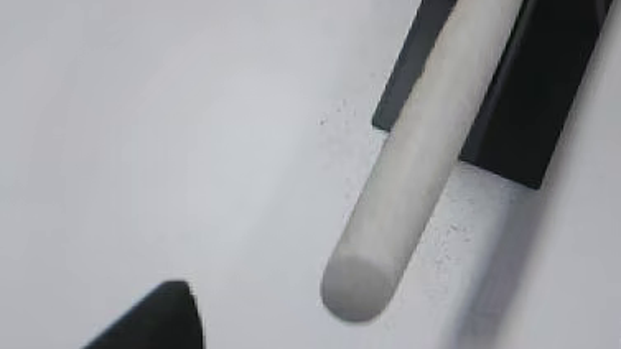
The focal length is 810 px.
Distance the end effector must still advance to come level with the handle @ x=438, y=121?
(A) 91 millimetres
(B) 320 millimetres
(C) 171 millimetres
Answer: A
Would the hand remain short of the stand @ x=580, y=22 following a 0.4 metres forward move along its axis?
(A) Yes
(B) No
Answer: B
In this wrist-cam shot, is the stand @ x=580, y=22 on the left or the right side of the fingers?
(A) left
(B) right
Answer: B
